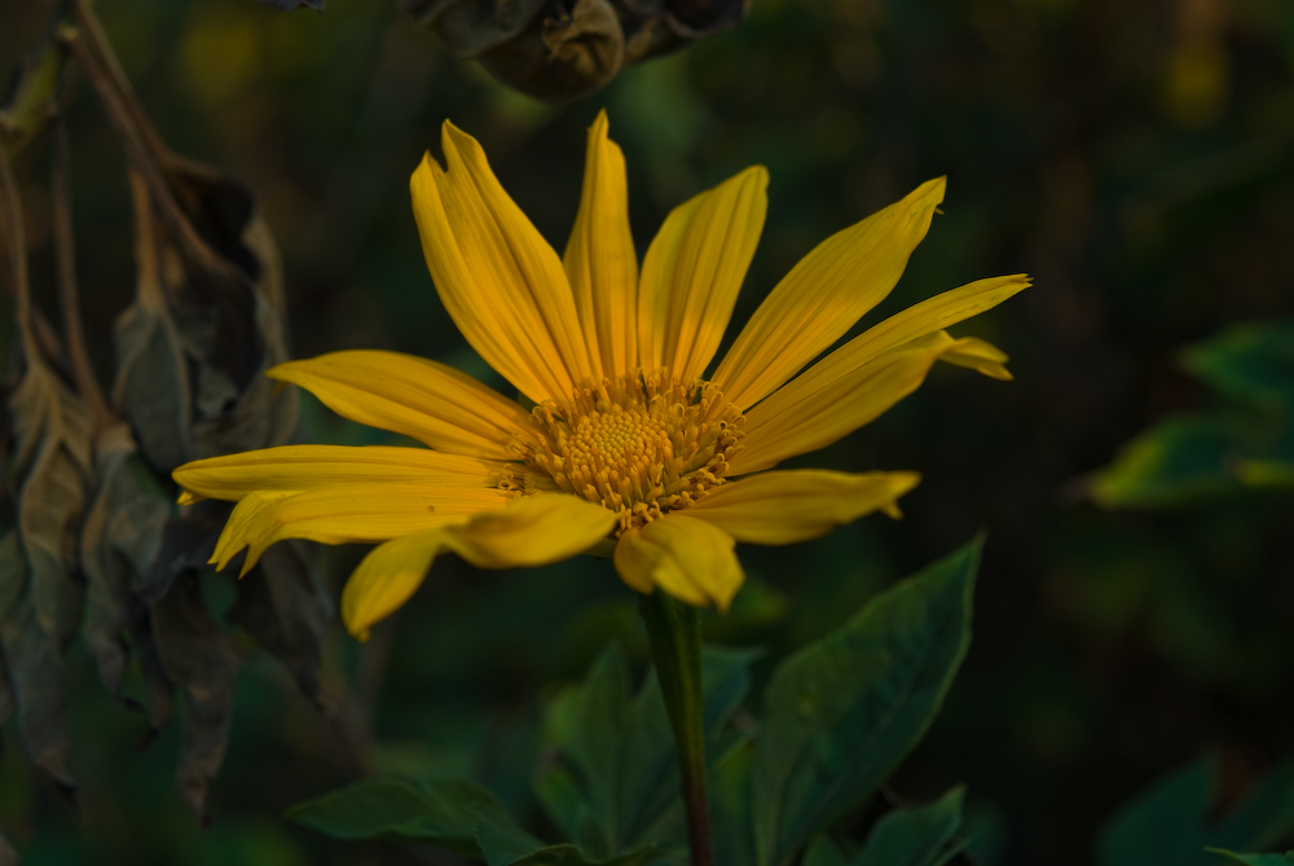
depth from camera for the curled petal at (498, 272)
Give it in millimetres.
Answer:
256 millimetres
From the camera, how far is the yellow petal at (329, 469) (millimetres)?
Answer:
231 millimetres
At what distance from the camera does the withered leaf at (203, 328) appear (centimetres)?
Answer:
26.9 centimetres
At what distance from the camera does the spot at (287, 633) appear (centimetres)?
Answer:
25.6 centimetres
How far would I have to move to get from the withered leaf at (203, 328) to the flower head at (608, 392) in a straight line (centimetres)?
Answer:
6.0 centimetres
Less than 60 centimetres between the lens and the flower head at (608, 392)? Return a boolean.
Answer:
True
